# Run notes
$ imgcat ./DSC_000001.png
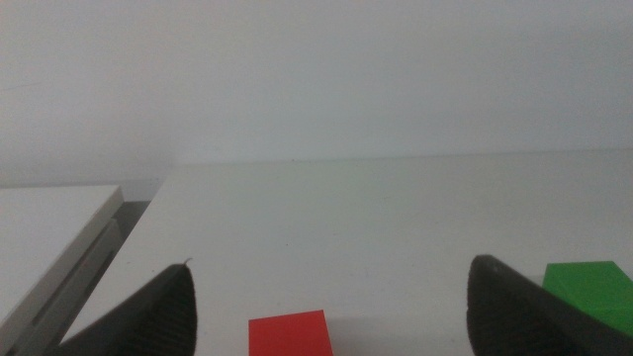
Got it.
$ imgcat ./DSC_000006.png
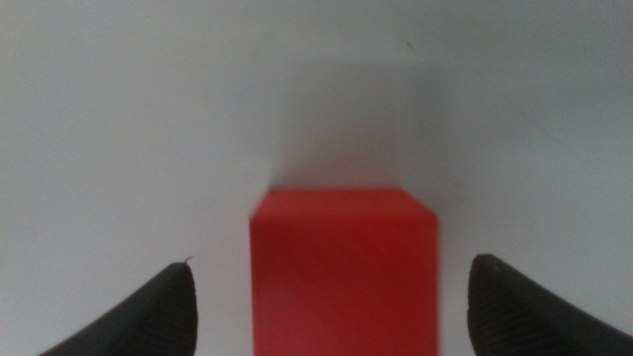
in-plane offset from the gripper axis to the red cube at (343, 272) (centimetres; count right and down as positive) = 0.2, -0.5
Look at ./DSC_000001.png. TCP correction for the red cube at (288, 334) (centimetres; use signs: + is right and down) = -2.2, 12.2
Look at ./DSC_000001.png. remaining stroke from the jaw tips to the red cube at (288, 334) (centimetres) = 12.3
